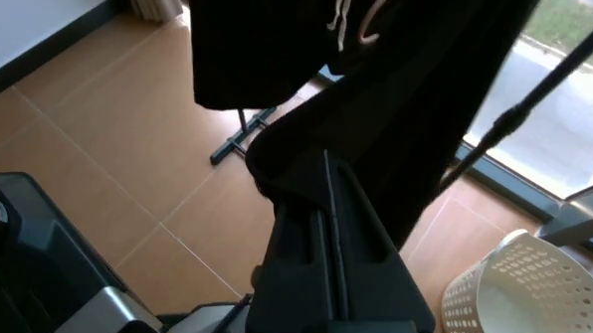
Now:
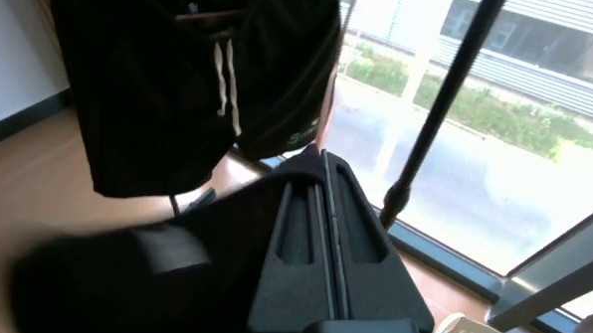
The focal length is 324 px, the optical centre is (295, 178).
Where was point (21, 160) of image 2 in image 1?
[87, 70]
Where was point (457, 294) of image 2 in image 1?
[510, 213]
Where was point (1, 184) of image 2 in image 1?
[75, 94]
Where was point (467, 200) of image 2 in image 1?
[541, 122]
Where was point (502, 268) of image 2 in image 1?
[561, 192]
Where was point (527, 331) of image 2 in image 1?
[574, 249]
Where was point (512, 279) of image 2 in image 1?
[571, 203]
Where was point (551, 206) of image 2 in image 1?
out of view
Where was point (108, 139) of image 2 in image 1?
[213, 55]
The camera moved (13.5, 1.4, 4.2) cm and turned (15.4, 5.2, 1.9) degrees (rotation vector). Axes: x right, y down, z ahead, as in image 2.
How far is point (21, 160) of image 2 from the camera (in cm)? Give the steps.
Same point in image 1: (87, 70)
Lens distortion: too large to triangulate
Depth ≈ 157.1 cm
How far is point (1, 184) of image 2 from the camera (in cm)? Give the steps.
Same point in image 1: (75, 94)
Lens distortion: too large to triangulate
Depth ≈ 147.7 cm
